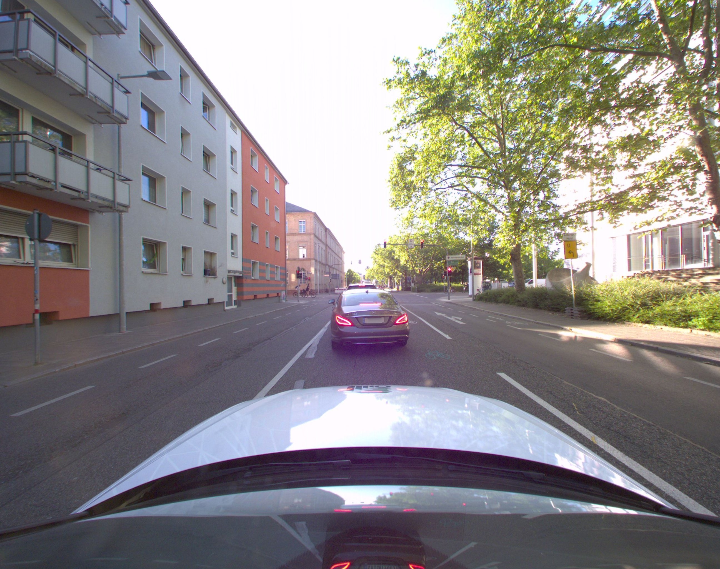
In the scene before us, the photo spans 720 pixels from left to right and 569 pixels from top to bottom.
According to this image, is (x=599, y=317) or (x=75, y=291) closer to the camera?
(x=75, y=291)

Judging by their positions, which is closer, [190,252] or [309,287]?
[190,252]

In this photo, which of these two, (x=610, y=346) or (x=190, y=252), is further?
(x=190, y=252)

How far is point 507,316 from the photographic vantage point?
1324 centimetres

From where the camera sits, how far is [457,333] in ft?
27.4

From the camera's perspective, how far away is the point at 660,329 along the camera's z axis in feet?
25.5

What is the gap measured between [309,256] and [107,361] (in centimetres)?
3918

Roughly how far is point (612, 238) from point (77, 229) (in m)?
34.9

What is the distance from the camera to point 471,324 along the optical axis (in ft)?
33.8

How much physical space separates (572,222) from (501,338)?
45.5ft

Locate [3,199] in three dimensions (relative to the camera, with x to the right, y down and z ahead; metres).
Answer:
(-8.49, -1.94, 6.34)

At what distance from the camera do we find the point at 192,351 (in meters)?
6.77

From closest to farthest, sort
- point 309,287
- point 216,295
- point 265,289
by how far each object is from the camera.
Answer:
point 216,295
point 265,289
point 309,287

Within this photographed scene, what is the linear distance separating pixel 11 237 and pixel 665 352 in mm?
16065

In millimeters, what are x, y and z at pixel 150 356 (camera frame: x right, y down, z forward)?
(-5110, 1725, 6412)

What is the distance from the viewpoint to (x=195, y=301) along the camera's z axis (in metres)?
13.2

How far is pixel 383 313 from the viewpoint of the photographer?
5.87 m

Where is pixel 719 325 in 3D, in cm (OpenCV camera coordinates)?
(893, 106, 678)

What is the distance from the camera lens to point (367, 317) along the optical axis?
229 inches

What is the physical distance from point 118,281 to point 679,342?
53.3 feet

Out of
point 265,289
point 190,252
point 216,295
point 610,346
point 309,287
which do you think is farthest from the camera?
point 309,287

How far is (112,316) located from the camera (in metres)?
9.15

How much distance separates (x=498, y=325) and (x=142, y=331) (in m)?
12.8
